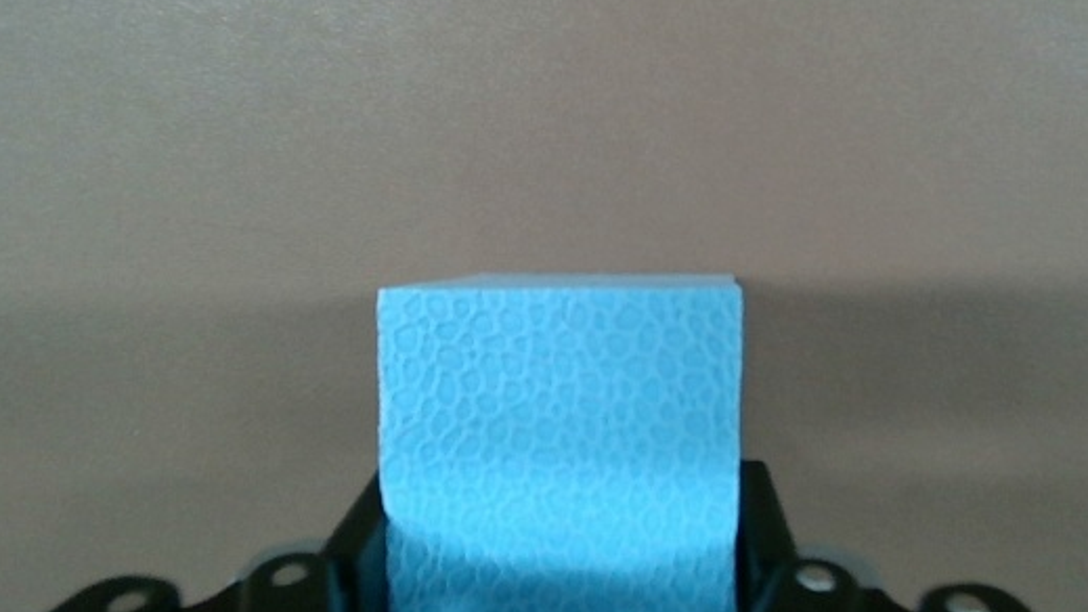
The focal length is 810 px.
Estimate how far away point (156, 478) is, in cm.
19.2
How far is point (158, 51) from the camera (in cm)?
18.7
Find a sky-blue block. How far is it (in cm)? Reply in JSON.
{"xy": [560, 411], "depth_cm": 13.6}
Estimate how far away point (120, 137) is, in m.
0.188
